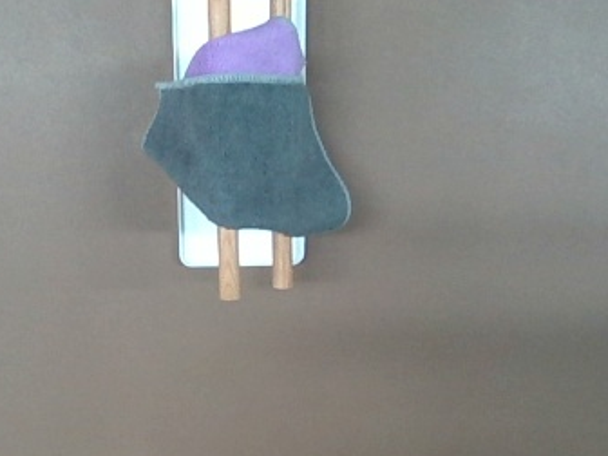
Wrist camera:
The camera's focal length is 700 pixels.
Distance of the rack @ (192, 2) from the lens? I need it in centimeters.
Around 57.2 centimeters.
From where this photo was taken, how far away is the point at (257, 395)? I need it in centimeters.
Around 62.7 centimeters.
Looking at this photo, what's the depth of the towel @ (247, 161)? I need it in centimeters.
Around 46.4 centimeters.
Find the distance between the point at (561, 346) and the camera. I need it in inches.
Around 25.7 inches.
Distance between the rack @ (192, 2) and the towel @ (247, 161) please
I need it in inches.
Around 7.2 inches.
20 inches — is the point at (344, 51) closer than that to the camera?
No.
